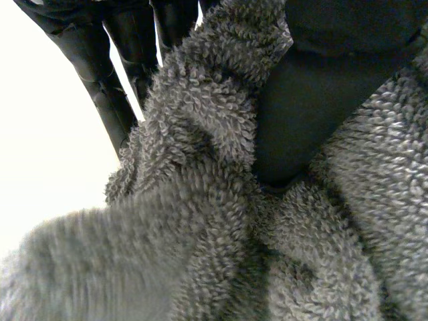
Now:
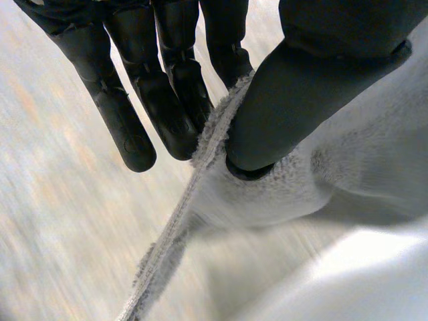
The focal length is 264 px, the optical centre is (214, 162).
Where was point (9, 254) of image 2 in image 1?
out of view
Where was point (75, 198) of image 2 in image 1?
out of view
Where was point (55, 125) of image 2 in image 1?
out of view
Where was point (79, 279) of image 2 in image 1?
out of view
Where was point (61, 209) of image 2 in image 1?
out of view
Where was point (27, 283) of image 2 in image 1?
out of view
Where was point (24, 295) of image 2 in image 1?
out of view
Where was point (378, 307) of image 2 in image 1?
out of view
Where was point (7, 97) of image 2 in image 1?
out of view
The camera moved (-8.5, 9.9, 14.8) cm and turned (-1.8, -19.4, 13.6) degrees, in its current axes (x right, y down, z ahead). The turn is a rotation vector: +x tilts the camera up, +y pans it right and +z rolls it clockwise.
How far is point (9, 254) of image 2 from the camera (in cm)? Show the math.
Match in image 1: out of view, so can't triangulate
Depth by eye ~ 48.8 cm
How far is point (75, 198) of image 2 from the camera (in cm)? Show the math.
Match in image 1: out of view, so can't triangulate
Depth by eye ~ 51.3 cm
